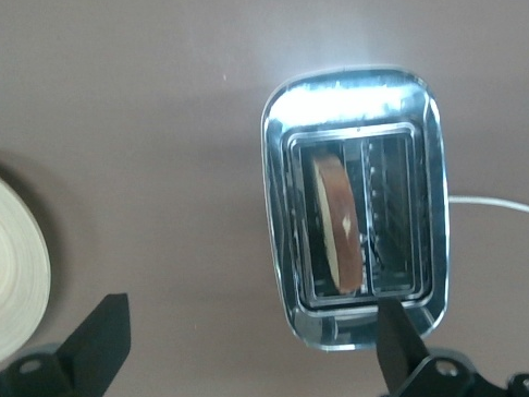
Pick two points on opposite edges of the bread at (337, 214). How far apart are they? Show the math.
Real span ≈ 10.9 cm
Opposite edges: (328, 154), (350, 291)
Span in pixels = √((350 − 328)² + (291 − 154)²) = 139 px
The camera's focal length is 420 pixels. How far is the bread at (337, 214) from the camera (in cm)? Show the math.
Depth = focal length × real span / span in pixels = 420 × 10.9 / 139 = 32.9 cm
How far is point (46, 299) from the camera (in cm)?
55.2
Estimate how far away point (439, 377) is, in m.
0.101
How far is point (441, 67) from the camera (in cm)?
52.3
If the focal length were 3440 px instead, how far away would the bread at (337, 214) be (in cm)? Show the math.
Depth = focal length × real span / span in pixels = 3440 × 10.9 / 139 = 269.8 cm
